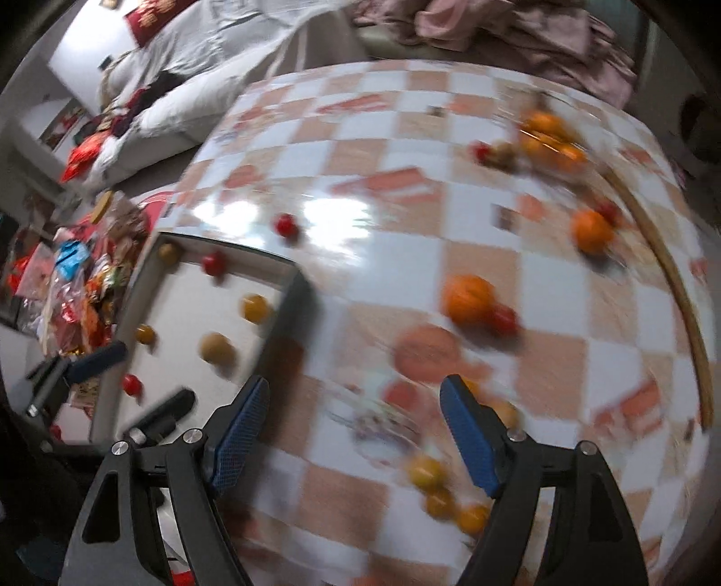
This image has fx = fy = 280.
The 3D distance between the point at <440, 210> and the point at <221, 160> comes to 12.5 inches.
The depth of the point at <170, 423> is 4.4 inches.
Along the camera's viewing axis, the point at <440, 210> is 8.6 inches out.
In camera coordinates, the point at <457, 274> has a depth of 7.8 inches.
